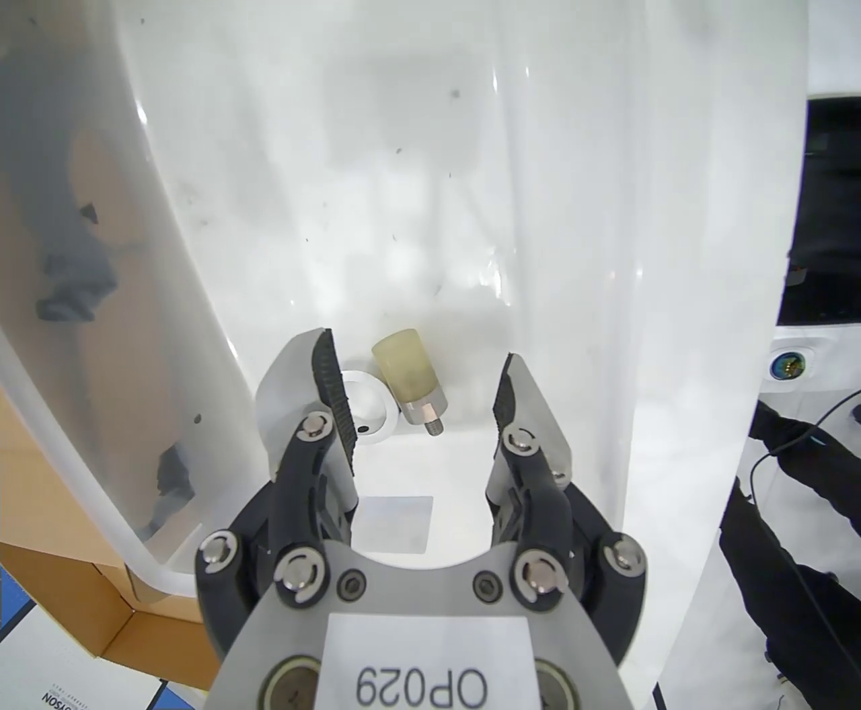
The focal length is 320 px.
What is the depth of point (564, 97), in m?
0.125
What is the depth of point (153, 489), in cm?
14.6
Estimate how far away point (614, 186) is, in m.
0.135
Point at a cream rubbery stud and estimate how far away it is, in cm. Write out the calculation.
Location: (405, 379)
Opposite edges: (390, 335), (435, 435)
Size in pixels = √((435 - 390)² + (435 - 335)²) = 110 px
Actual size ≈ 6.3 cm
Distance = focal length · actual size / size in pixels = 320 · 6.3 / 110 = 18.3 cm
